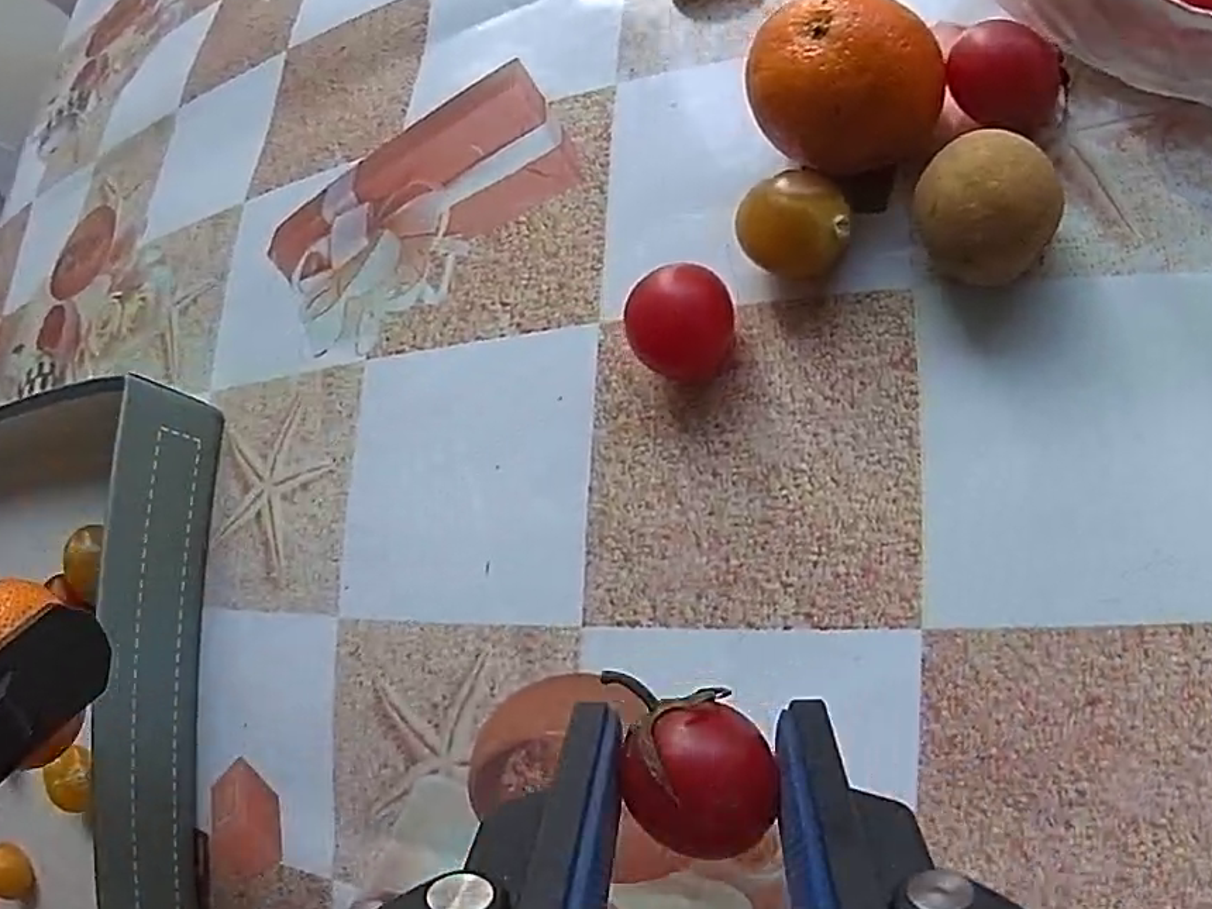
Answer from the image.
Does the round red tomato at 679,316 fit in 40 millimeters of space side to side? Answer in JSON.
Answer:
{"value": true}
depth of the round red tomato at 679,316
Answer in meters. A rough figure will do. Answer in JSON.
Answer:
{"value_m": 0.15}
